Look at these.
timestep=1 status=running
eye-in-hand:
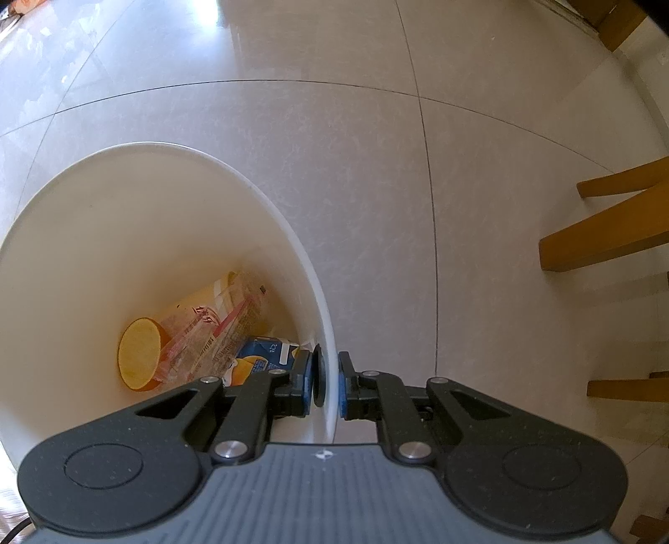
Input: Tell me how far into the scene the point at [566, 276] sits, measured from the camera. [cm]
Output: 45.3
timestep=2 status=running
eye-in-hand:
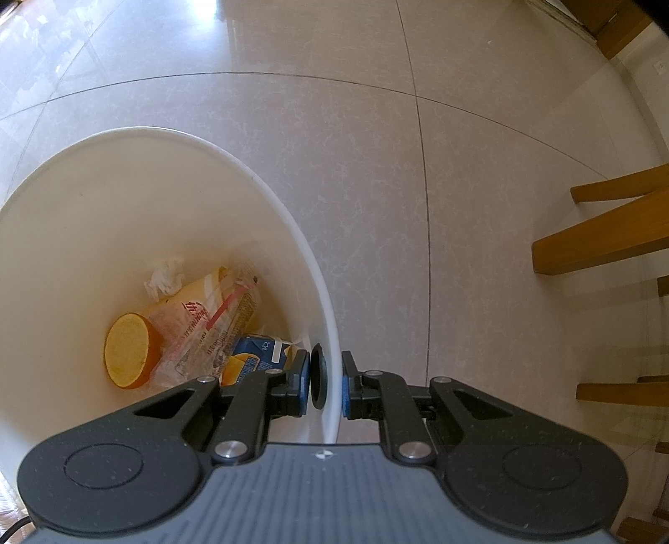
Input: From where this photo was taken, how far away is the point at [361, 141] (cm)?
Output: 40.4
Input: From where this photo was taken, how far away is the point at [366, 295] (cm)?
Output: 38.5
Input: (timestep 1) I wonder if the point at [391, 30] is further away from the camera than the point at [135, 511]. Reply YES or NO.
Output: YES
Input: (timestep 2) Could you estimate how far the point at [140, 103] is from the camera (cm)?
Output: 32.3
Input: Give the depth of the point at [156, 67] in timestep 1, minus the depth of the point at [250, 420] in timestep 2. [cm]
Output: 27.9
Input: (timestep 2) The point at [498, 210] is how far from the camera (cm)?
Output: 45.1
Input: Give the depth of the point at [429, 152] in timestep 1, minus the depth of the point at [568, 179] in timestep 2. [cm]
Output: -9.2
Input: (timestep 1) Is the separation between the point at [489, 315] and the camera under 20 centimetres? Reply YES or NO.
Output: NO
